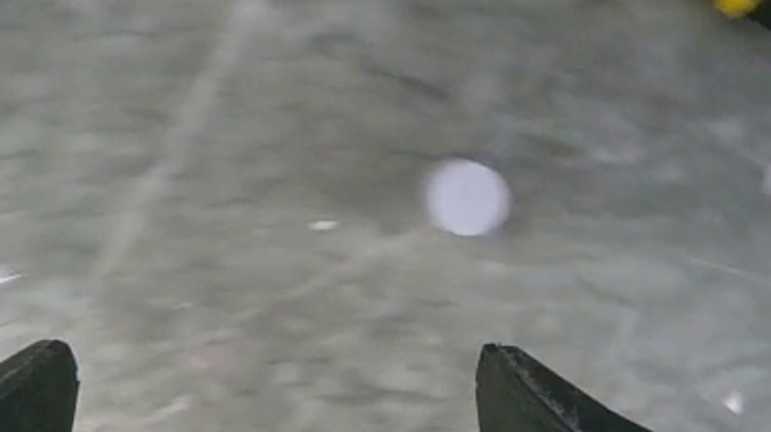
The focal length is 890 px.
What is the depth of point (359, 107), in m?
0.254
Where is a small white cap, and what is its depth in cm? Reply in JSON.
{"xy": [466, 193], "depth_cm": 25.7}
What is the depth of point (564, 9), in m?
0.248
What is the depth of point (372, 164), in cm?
25.6
